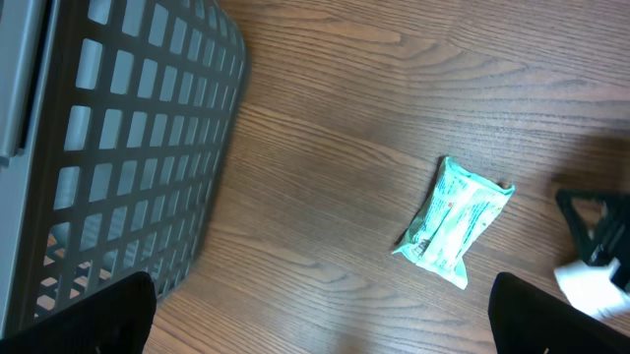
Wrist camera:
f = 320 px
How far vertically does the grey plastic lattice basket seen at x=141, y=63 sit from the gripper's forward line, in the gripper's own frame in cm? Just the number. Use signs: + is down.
-4.9
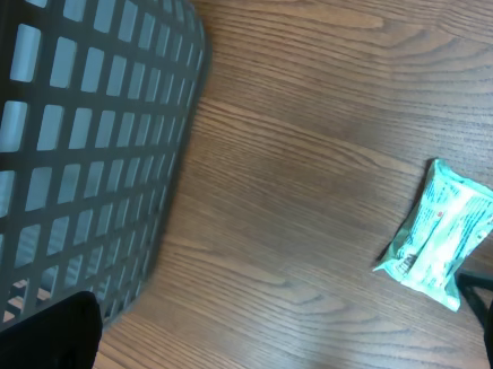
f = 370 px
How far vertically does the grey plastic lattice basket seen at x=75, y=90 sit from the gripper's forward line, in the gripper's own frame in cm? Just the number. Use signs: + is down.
-2.8
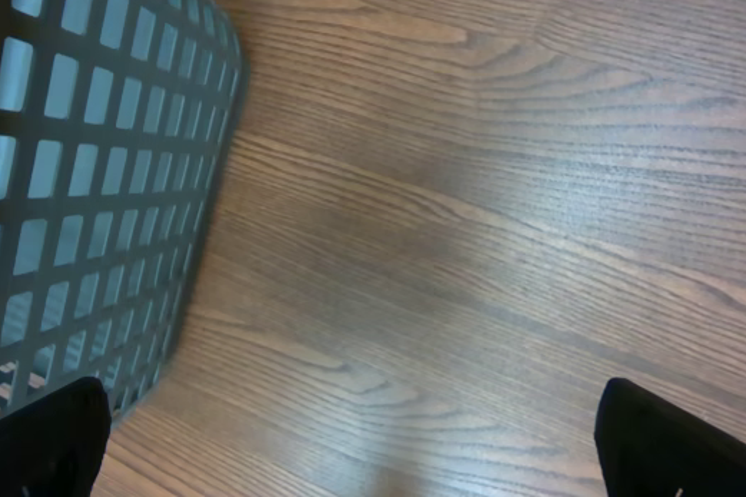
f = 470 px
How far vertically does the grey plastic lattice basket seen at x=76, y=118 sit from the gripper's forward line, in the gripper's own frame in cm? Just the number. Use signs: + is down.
-3.1
